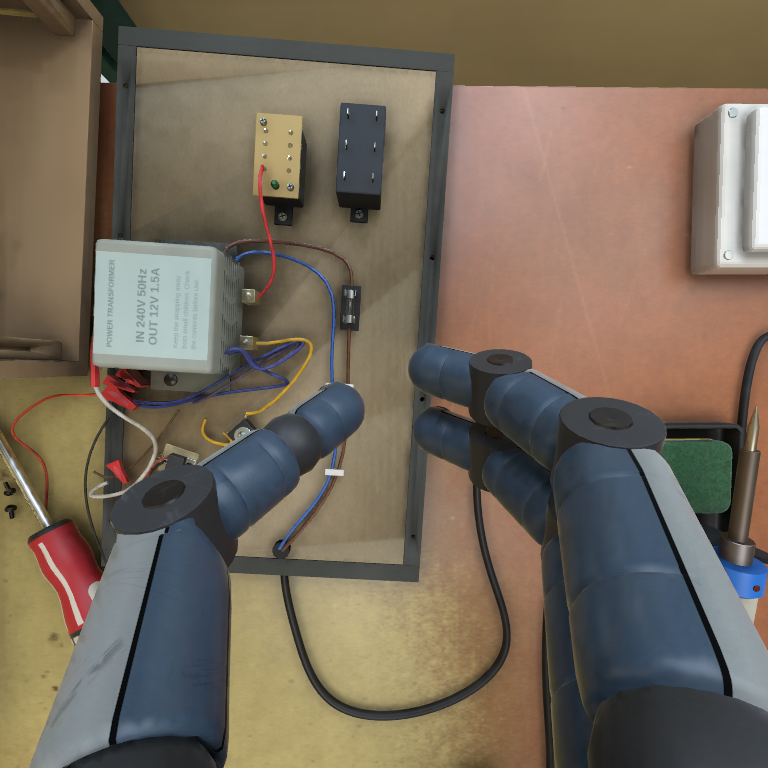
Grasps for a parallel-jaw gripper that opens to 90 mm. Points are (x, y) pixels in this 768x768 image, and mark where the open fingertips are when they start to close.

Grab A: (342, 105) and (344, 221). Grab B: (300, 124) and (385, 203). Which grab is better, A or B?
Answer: A

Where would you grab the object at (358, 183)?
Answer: [[320, 168], [400, 171]]

